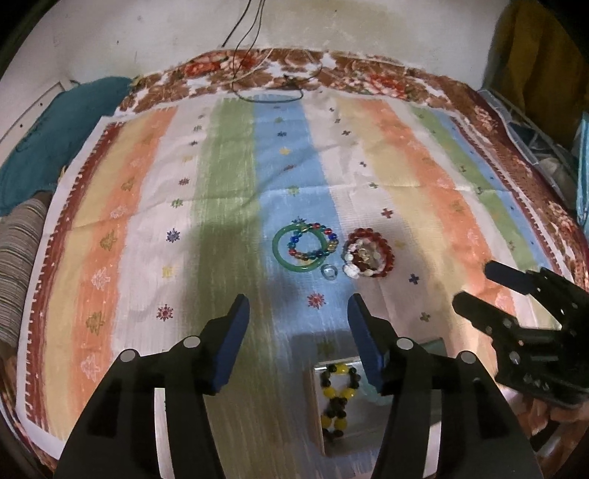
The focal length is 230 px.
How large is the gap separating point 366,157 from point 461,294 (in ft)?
1.176

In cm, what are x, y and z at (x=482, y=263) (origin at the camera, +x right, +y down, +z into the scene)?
(34.5, 4.3, 31.2)

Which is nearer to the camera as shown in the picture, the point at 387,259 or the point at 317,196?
the point at 387,259

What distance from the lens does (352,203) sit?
0.355 meters

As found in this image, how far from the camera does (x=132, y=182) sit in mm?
358

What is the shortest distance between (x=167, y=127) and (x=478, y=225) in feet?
2.466

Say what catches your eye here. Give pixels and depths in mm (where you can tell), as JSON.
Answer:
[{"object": "tin", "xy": [316, 407], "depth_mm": 174}, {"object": "cloth", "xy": [227, 177], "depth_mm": 371}, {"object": "yellow bracelet", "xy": [337, 392]}, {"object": "brown floral bedsheet", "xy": [331, 73], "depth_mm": 643}]

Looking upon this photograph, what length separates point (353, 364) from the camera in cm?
22.3

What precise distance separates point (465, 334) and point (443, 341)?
0.382 feet

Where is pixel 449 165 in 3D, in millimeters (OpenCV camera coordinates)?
(393, -192, 461)

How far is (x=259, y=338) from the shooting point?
23.7 cm

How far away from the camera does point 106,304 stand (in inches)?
9.13

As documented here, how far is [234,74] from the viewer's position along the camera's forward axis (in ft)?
2.009

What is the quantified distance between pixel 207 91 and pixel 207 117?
0.631 ft

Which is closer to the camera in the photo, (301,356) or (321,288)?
(301,356)

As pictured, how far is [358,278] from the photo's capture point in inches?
11.39

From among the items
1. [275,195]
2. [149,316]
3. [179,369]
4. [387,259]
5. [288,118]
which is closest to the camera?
[179,369]

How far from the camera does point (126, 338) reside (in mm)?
212
